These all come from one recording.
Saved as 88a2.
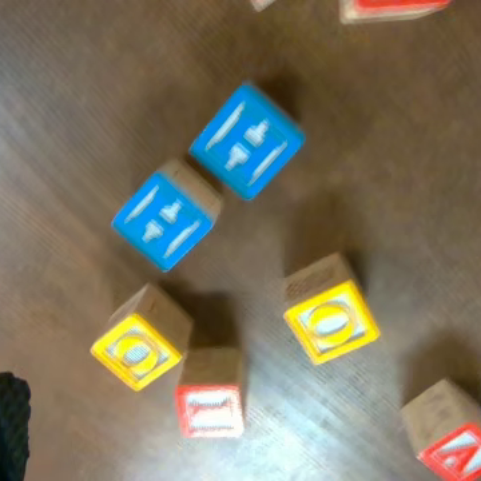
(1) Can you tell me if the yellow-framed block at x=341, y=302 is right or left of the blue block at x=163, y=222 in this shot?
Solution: right
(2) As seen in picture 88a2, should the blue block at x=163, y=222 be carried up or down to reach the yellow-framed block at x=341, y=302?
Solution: down
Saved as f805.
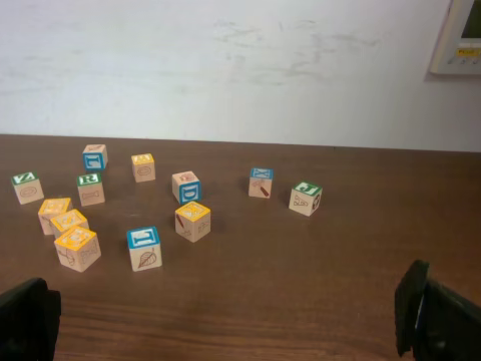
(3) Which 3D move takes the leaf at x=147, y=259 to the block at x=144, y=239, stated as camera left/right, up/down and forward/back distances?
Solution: 0.4 cm left; 2.1 cm up; 0.1 cm back
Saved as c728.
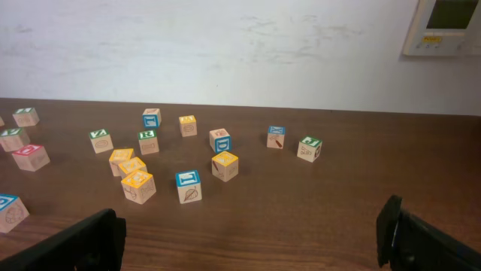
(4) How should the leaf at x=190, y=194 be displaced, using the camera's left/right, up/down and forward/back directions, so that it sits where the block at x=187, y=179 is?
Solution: 0.4 cm left; 2.1 cm up; 0.1 cm back
